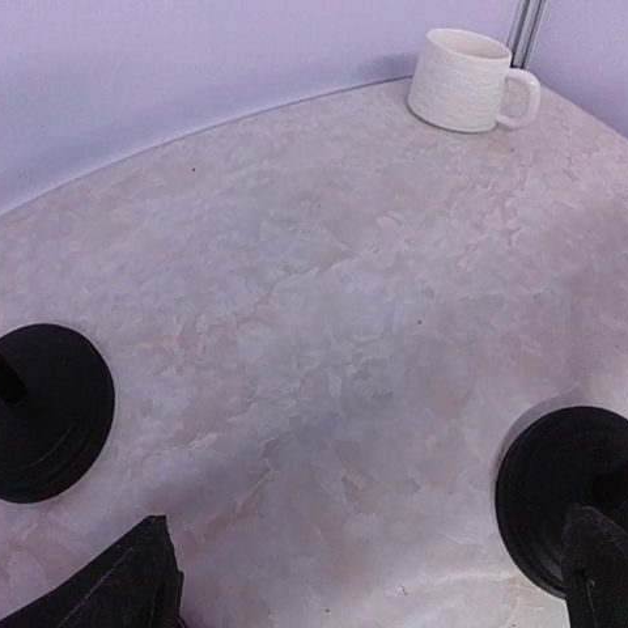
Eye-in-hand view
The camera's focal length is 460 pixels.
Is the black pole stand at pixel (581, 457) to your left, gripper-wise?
nope

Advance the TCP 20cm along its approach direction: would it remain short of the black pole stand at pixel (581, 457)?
nope

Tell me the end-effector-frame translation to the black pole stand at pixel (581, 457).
11.8cm to the right, 8.2cm down, 10.6cm forward

